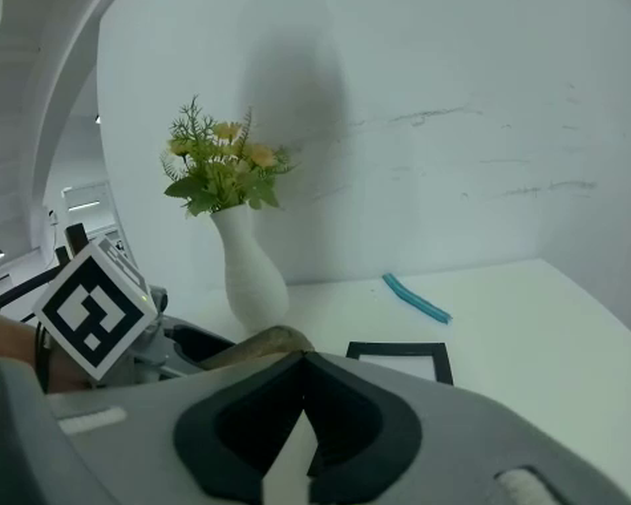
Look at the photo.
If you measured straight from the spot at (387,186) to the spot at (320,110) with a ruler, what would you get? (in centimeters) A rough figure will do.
18cm
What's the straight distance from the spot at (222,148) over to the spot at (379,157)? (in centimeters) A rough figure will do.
24cm
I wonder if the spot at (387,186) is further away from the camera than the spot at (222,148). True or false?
True
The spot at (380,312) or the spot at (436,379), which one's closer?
The spot at (436,379)
